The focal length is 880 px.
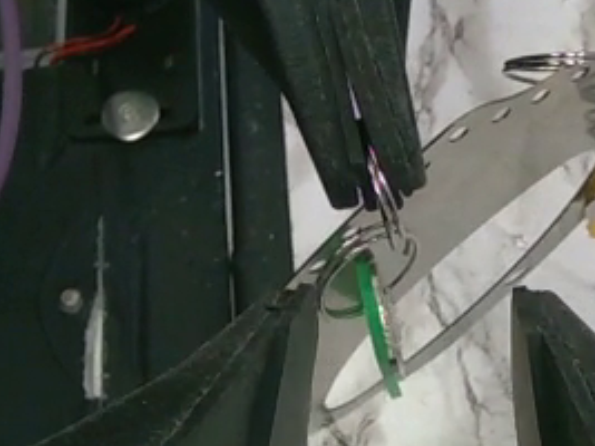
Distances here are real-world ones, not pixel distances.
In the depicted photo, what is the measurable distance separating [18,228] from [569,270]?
0.908 feet

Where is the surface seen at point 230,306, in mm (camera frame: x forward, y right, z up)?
(442, -31, -41)

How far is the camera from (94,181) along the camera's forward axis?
1.544 feet

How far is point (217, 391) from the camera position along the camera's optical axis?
3.92 inches

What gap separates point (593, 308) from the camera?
415 millimetres

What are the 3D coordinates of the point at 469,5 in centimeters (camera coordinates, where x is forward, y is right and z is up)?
(48.6, 9.7, 12.4)

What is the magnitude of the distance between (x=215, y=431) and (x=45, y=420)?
0.355 metres

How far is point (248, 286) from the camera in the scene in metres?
0.445

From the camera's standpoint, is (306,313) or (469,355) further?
(469,355)

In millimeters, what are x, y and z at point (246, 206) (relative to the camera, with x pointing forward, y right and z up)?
(461, -25, 9)

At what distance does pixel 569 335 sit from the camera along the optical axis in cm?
11.1

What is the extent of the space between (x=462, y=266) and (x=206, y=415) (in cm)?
34.9

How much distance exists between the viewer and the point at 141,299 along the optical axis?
44.6 centimetres

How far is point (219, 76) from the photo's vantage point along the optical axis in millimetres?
486

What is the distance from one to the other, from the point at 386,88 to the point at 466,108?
33.6cm

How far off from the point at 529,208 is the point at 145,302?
196 millimetres

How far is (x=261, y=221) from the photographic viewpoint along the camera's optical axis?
1.498 ft

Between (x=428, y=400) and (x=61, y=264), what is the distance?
0.193m

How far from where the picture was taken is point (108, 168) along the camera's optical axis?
1.550 ft
